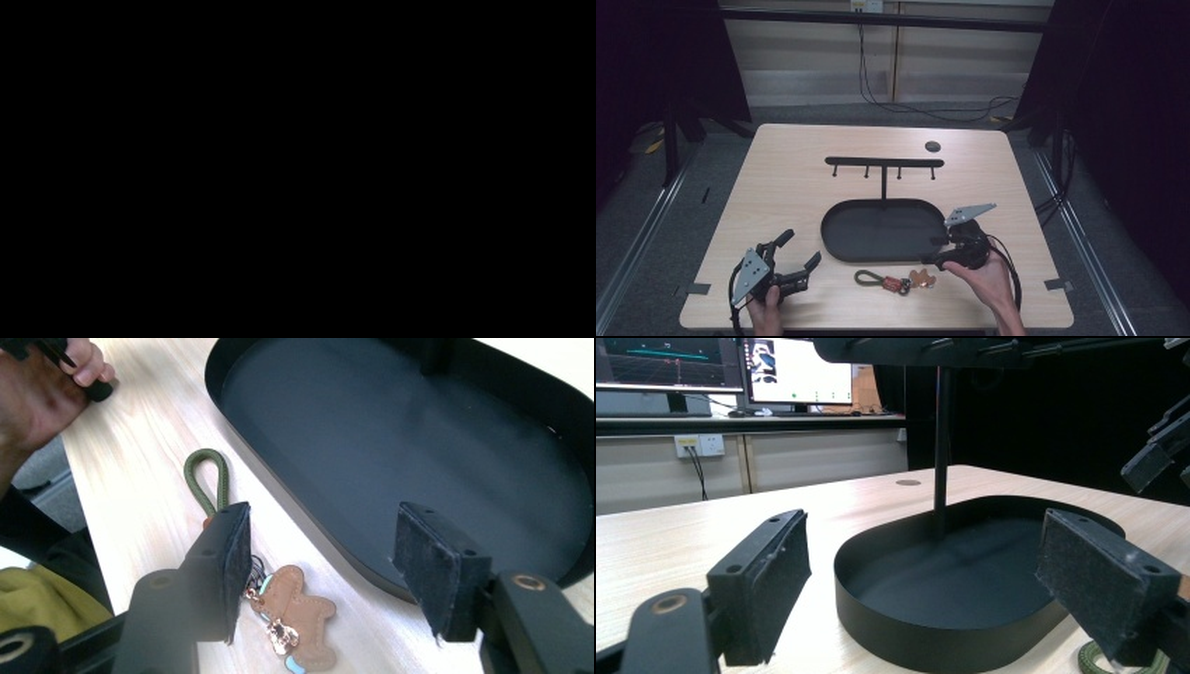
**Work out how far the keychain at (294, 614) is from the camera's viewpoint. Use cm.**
About 17 cm.

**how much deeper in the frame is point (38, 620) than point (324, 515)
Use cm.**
About 6 cm.

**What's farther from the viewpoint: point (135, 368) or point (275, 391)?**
Point (135, 368).

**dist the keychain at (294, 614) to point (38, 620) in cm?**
About 24 cm.

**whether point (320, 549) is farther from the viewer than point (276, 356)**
No.

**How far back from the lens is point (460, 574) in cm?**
About 7 cm.

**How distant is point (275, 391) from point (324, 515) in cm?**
About 12 cm.

